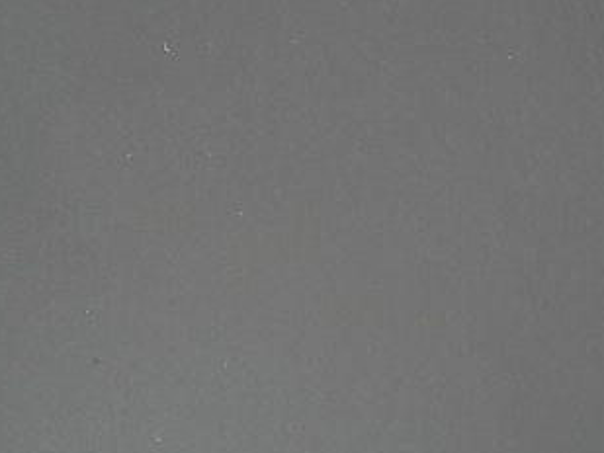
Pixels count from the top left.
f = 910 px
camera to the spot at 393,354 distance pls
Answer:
Roughly 342 millimetres.
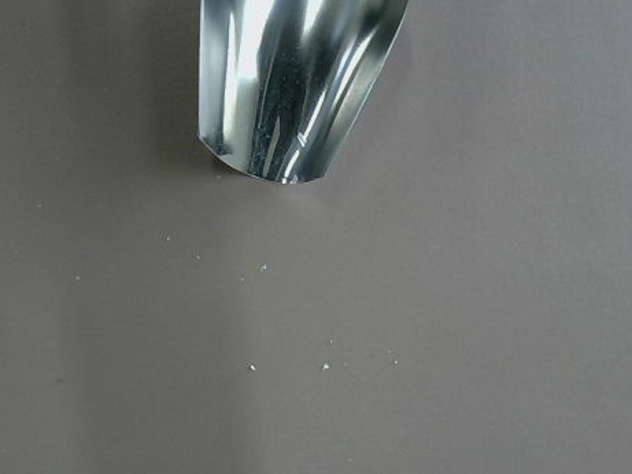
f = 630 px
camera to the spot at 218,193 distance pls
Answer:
Roughly 337 millimetres.
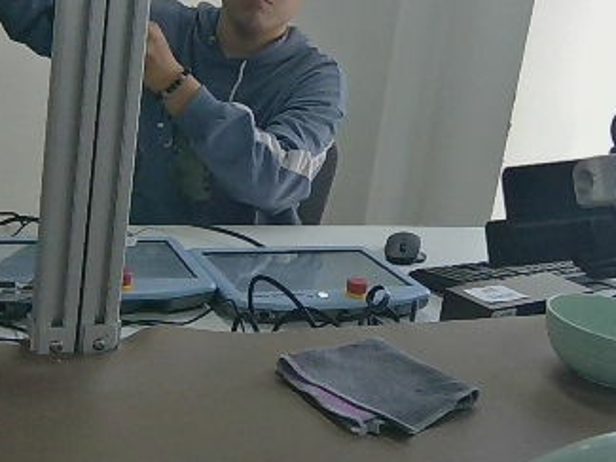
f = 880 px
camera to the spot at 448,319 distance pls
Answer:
Roughly 1125 millimetres.
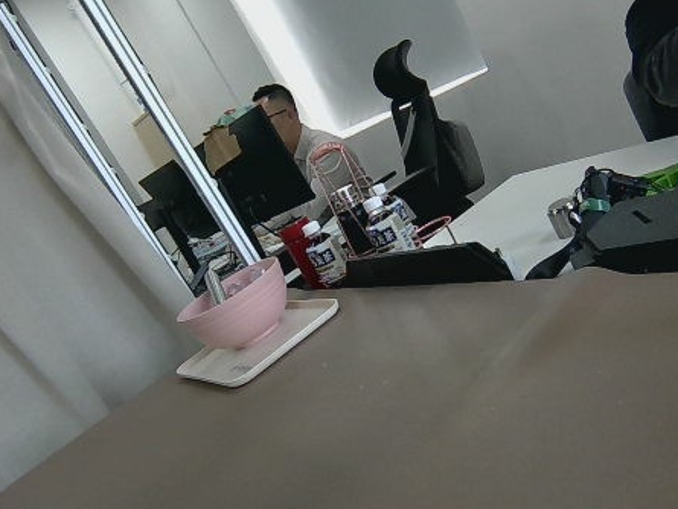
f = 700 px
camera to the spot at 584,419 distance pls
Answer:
Roughly 506 millimetres.
